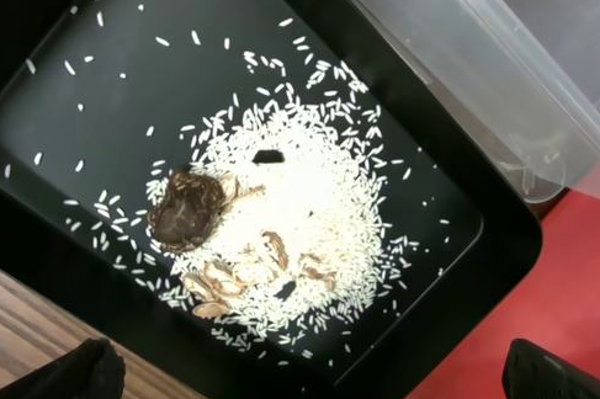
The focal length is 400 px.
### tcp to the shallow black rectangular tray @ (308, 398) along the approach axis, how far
0.112 m in the pointing direction.

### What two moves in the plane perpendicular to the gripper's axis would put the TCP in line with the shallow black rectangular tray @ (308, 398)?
Go 0.003 m to the left and 0.148 m down.

